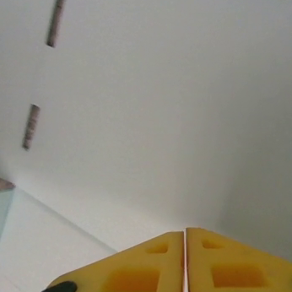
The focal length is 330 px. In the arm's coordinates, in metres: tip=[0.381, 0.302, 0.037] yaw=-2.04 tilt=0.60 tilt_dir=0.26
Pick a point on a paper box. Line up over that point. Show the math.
Paper box: at (231, 87)
Spot straight below the gripper: (206, 227)
Offset right in the image ≈ 0.010 m
Offset up in the image ≈ 0.045 m
Image right, in the arm's axes = (cos(yaw), sin(yaw)) = (cos(-2.04), sin(-2.04)) = (-0.452, -0.892)
Image up, in the arm's axes = (-sin(yaw), cos(yaw)) = (0.892, -0.452)
Move = offset right * image right + offset up * image up = 0.010 * (-0.452, -0.892) + 0.045 * (0.892, -0.452) = (0.036, -0.029) m
New position = tip + move = (0.381, 0.302) + (0.036, -0.029) = (0.417, 0.273) m
Distance to move = sqrt(0.036^2 + (-0.029)^2) = 0.046 m
Lined up already (within 0.02 m)? 0.046 >= 0.02, so no
